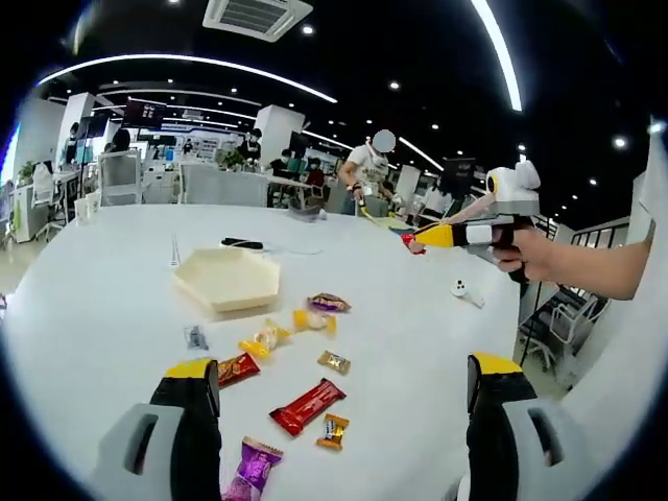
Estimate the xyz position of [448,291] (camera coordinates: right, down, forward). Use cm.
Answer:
(36.5, 11.6, 66.7)

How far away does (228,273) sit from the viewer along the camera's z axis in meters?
0.41

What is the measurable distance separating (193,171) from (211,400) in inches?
44.09

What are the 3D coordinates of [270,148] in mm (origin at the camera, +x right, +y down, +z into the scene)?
(-1625, -2582, 4661)

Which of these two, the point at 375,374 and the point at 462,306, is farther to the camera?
the point at 462,306

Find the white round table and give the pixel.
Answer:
(94,261)

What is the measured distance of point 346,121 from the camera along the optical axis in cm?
505.5

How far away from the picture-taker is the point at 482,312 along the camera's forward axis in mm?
574

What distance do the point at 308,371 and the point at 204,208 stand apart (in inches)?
33.97

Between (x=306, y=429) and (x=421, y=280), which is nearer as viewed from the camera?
(x=306, y=429)

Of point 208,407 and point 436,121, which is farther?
point 436,121

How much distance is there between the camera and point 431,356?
1.133 ft

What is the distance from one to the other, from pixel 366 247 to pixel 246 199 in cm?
71.4

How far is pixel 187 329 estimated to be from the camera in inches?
9.62

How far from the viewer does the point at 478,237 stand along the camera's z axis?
22.3 centimetres

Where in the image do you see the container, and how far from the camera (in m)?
(228, 280), 0.396 m

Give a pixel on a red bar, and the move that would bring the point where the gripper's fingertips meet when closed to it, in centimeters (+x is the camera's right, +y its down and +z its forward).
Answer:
[308, 405], offset (-3.1, 11.3, 7.8)

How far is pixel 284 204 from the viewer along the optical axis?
14.448 ft

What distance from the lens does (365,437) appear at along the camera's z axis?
7.25 inches

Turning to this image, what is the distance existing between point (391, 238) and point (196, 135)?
6392mm
